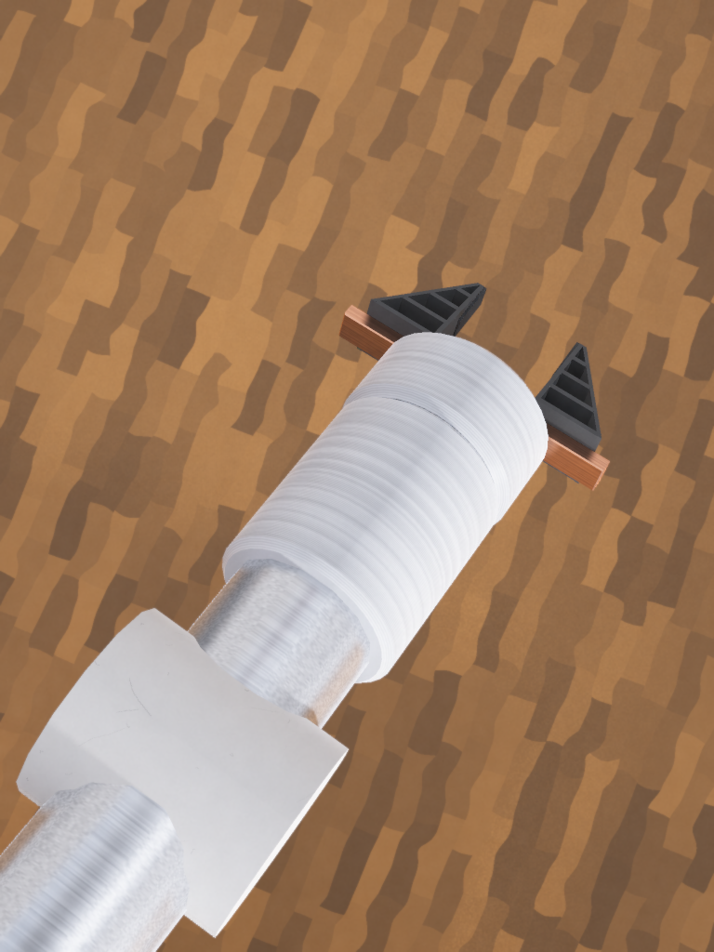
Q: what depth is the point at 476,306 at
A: approx. 2.3ft
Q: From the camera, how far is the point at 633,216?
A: approx. 5.2ft
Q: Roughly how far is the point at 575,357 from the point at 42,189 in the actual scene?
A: approx. 3.4ft
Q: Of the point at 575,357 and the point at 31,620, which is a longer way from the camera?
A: the point at 31,620
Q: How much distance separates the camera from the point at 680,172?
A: approx. 5.3ft
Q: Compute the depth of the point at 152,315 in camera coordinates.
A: approx. 5.2ft
